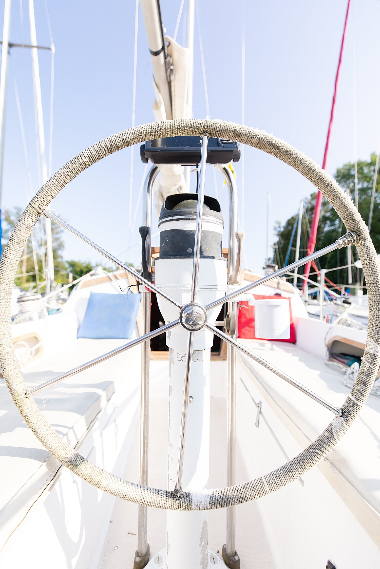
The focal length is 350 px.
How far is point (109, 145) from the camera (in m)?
0.681
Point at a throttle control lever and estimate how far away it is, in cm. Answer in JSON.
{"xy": [143, 252], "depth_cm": 92.2}
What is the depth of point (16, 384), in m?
0.671
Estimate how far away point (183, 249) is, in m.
0.848
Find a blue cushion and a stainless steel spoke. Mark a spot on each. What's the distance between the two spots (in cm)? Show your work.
Blue cushion: pixel (110, 316), depth ≈ 223.2 cm
Stainless steel spoke: pixel (194, 299), depth ≈ 69.9 cm
Difference in the image plane ≈ 54.3 cm
Depth difference = 223.2 - 69.9 = 153.3 cm
Total distance = √(difference in the image plane² + depth difference²) = √(54.3² + 153.3²) = 162.6 cm
